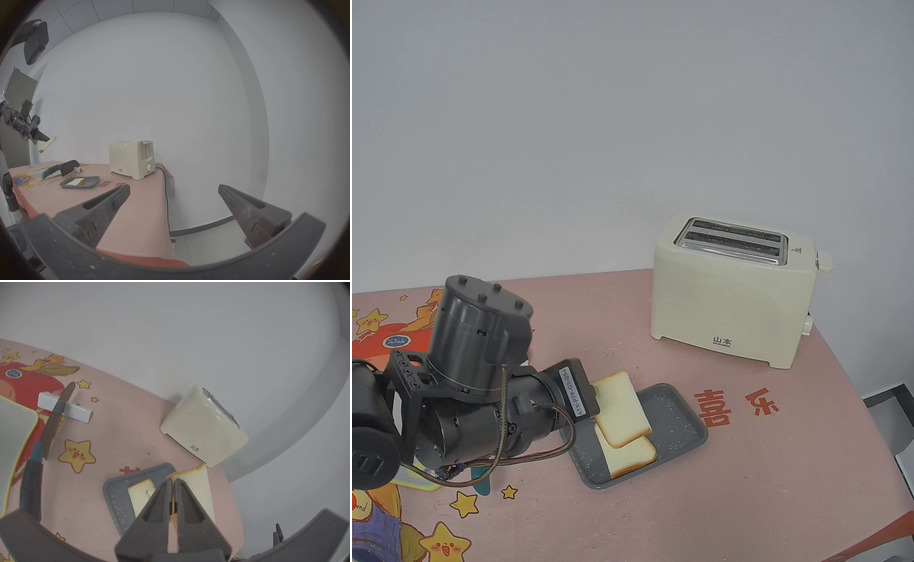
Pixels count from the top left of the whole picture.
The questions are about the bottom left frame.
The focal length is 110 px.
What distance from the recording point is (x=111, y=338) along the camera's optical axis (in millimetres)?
265

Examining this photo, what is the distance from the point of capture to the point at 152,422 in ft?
1.00

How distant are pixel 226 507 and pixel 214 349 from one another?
522mm

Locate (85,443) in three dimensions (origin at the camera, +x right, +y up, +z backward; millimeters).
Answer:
(-150, -35, -153)

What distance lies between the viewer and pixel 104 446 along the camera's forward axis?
6.84 inches

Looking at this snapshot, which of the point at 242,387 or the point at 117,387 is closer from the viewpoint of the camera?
the point at 117,387

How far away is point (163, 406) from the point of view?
0.40m

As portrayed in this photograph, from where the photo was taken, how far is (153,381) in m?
0.41

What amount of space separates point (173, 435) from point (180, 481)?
0.738ft

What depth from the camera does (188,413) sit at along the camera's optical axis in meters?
0.27

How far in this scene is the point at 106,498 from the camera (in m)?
0.12

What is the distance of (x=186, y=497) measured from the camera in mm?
66

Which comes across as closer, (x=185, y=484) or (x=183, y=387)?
(x=185, y=484)

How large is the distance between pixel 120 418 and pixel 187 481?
8.15 inches

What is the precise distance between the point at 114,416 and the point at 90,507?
181 mm

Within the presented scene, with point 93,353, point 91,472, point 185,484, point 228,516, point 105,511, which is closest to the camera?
point 185,484

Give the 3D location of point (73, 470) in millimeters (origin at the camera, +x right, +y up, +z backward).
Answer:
(-146, -70, -115)
